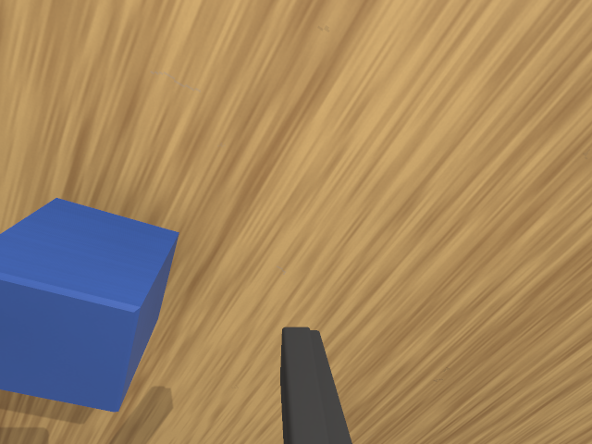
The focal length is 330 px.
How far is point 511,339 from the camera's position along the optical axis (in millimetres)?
168

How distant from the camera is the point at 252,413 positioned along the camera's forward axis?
182 millimetres

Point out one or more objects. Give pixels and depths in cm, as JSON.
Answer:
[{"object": "block", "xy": [64, 303], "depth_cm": 8.5}]

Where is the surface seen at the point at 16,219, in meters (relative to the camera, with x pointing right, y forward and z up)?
(-0.110, 0.122, 0.001)

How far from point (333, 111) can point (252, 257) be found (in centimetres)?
6.5

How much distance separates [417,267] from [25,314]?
0.457 feet

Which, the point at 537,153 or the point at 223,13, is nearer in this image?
the point at 223,13

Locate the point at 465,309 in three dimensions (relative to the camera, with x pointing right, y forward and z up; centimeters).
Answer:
(7.6, 15.8, -4.0)

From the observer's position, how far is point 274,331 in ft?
0.513

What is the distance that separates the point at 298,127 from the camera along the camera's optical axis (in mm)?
116

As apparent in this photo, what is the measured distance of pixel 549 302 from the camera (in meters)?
0.160

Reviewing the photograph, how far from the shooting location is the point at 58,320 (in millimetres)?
88

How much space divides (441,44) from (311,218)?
71 mm

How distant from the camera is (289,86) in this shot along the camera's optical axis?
0.110 meters

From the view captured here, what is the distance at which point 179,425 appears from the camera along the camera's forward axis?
0.598ft

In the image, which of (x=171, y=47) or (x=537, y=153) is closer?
(x=171, y=47)

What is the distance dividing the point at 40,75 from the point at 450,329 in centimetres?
19.4
